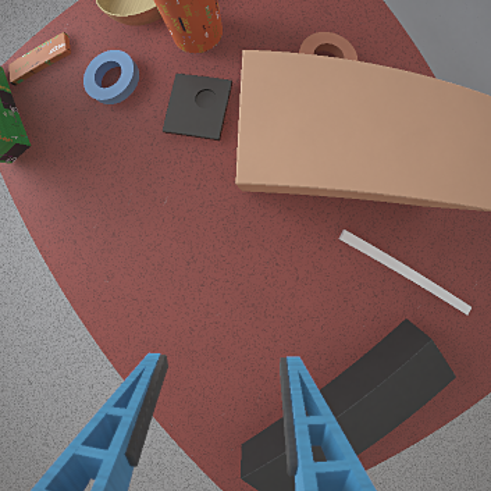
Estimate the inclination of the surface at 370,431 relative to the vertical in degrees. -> 90 deg.
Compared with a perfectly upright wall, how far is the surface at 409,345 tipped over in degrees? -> 0 deg.
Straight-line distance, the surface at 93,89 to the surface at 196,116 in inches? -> 5 in.
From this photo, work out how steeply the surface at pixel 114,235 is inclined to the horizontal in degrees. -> 0 deg.
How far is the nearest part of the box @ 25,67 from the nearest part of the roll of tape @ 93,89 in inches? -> 2 in.
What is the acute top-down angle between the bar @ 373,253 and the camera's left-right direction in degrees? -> 27 deg.
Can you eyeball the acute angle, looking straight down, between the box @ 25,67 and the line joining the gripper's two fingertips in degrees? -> 16 deg.
